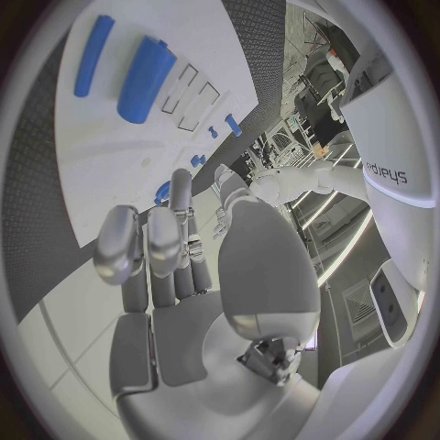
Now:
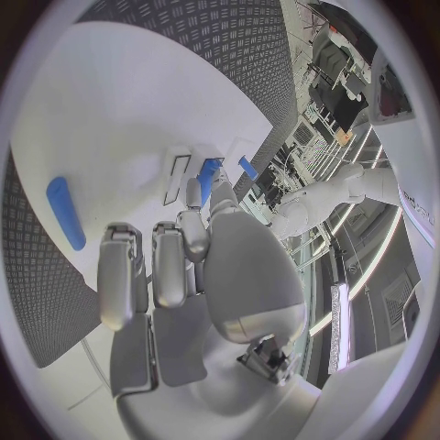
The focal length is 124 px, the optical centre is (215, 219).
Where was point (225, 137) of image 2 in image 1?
[221, 83]
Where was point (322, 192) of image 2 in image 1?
[293, 175]
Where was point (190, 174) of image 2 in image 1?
[191, 90]
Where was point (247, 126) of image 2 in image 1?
[239, 85]
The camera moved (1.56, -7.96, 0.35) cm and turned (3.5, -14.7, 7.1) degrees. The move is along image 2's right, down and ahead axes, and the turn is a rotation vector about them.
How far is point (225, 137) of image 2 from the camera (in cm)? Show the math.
Match in image 1: (221, 83)
Lens distortion: too large to triangulate
Depth ≈ 15.6 cm
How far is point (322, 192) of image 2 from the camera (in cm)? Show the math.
Match in image 1: (293, 175)
Lens distortion: too large to triangulate
Depth ≈ 30.5 cm
